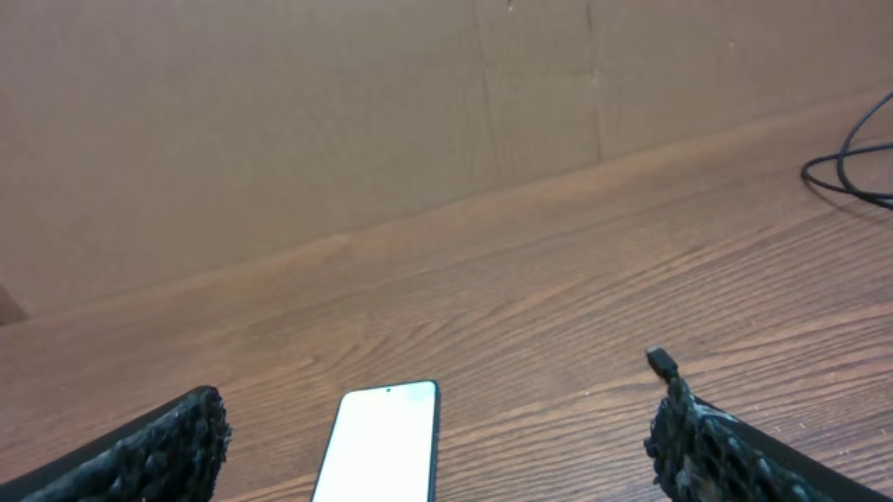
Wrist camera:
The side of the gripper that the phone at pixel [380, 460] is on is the left.
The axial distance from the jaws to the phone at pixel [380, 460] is 12.8 cm.
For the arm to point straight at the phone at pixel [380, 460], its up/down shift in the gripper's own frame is 17.2 cm down.
